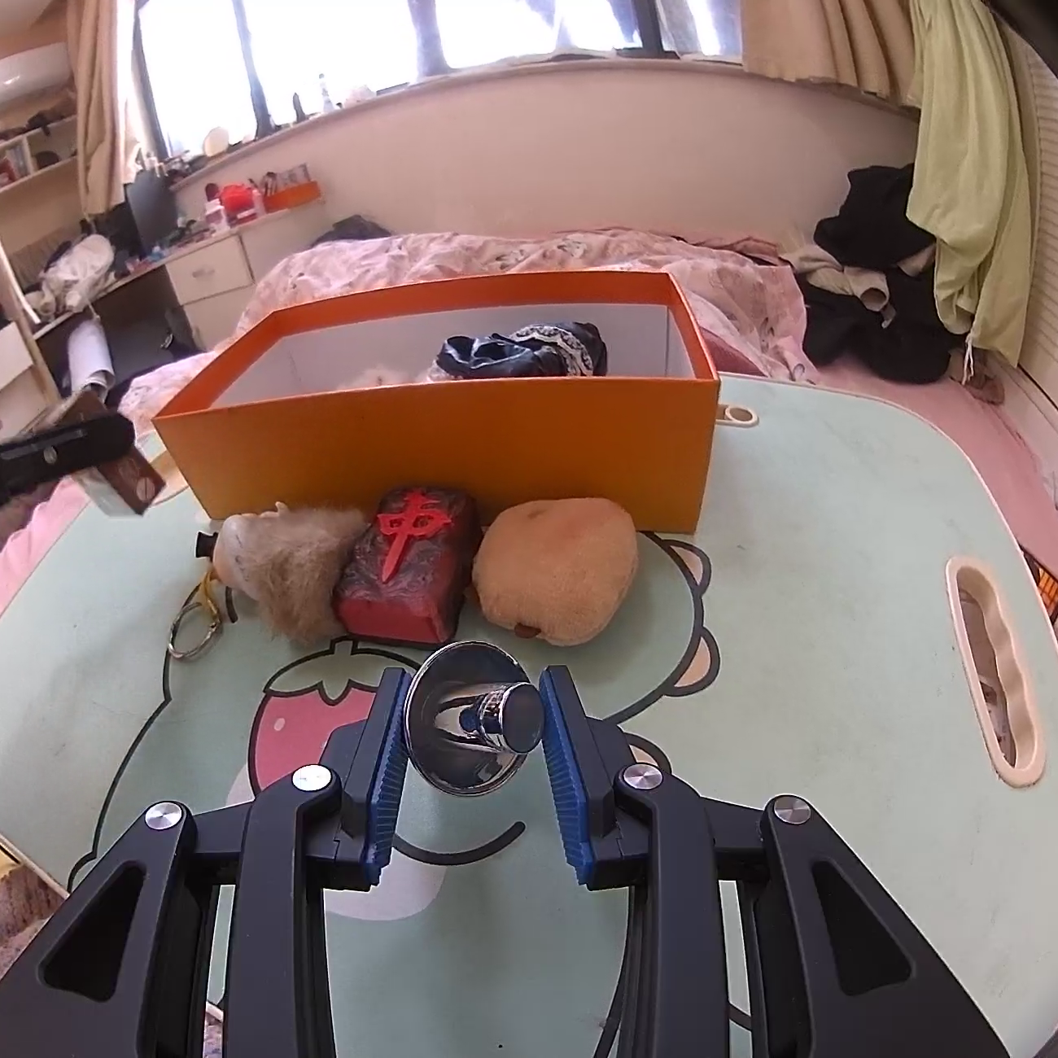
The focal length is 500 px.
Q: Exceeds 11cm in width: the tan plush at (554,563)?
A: no
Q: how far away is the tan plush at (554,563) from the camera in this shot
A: 14.7cm
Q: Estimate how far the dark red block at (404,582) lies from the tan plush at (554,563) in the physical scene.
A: 4.6cm
